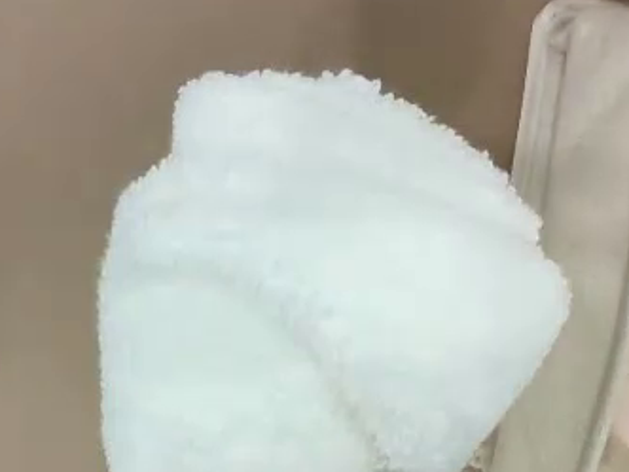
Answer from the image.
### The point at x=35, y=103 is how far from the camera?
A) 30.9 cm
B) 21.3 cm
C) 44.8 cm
A

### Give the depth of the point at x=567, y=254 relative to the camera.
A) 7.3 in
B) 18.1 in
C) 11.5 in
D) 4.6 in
C

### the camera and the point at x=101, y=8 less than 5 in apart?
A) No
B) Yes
A

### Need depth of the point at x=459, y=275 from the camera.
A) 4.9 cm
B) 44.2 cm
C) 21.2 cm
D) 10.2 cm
D

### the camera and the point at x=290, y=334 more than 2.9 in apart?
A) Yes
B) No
A

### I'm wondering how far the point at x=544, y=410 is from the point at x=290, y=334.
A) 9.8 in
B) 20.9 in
A

